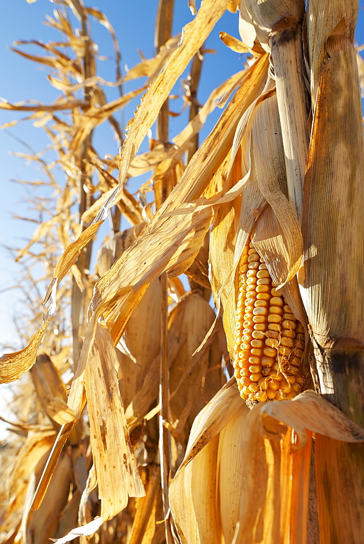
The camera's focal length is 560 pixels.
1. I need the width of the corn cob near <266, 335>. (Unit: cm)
About 5.0 centimetres.
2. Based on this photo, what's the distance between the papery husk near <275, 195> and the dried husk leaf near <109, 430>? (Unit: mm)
Around 207 millimetres, point to point.
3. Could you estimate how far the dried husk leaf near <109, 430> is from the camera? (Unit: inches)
Roughly 15.6 inches from the viewpoint.
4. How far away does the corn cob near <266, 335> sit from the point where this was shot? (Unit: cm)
It's roughly 40.1 centimetres from the lens.
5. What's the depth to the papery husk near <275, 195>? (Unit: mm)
Depth: 416 millimetres.
